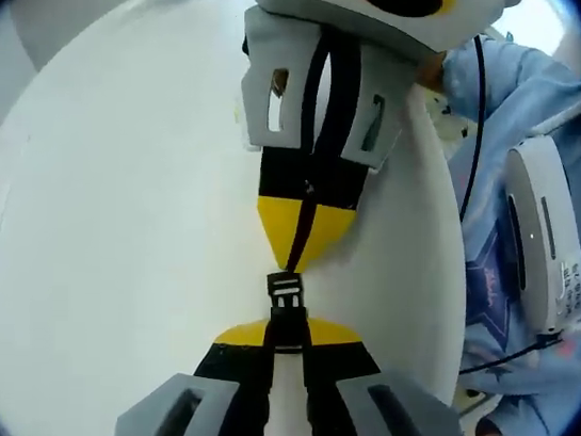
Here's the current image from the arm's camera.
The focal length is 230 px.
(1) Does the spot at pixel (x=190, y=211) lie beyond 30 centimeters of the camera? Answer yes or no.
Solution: No
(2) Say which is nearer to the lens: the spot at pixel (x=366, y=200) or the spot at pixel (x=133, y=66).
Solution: The spot at pixel (x=366, y=200) sits closer.
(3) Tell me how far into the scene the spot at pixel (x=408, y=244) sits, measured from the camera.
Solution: The spot at pixel (x=408, y=244) sits about 14.3 centimeters away.
